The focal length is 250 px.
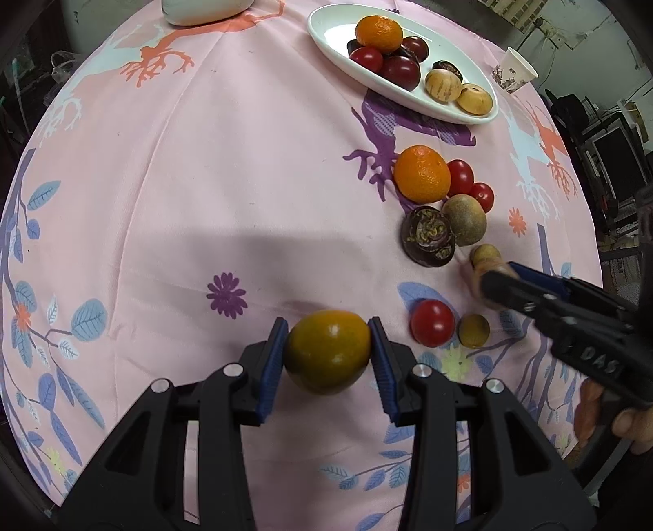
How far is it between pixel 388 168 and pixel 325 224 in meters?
0.073

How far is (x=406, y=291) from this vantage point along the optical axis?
0.557ft

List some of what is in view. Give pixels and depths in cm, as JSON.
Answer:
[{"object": "bench", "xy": [203, 184], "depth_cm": 15.1}, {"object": "yellow-green tomato", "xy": [327, 351], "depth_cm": 9.5}]

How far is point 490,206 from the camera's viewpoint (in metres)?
0.185

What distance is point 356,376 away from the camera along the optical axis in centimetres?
10.1

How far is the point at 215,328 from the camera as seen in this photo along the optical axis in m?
0.135

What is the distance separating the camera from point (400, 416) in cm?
6.4

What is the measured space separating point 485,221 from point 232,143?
203 millimetres

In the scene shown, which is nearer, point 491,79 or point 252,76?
point 252,76

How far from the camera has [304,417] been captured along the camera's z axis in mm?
135

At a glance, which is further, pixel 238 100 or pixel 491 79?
pixel 491 79

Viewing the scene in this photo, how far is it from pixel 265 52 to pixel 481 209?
255 millimetres

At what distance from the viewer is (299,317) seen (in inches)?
5.87

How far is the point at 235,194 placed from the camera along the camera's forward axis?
15.5 cm

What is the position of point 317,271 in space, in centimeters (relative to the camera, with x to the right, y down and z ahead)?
(-0.6, 0.7, 15.8)

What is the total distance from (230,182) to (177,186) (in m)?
0.039

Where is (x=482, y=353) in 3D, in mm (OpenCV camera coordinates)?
(133, 80, 173)

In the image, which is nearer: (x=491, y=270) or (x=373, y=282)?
(x=491, y=270)
